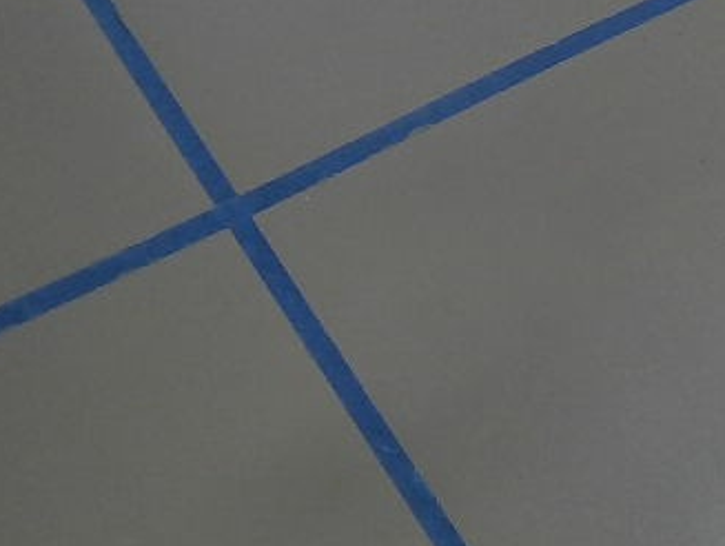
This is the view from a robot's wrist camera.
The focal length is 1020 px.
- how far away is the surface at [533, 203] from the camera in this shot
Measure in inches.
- Roughly 16.3 inches.
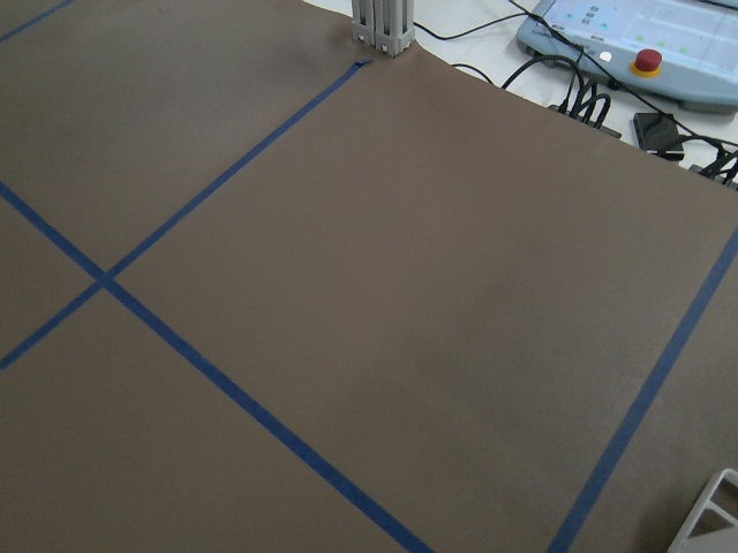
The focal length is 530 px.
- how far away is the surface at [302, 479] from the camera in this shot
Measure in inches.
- Roughly 14.0 inches.
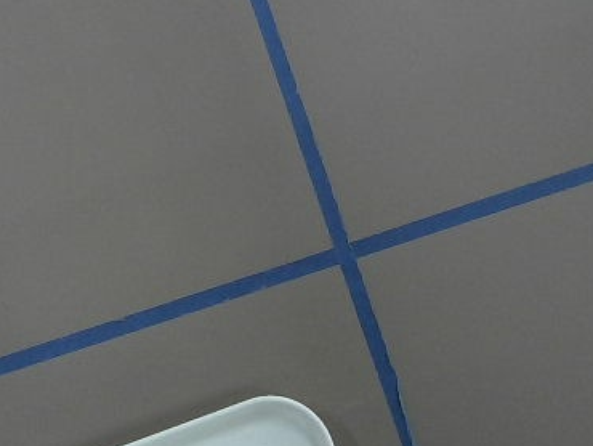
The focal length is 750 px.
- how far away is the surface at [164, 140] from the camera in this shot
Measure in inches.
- Roughly 17.4 inches.
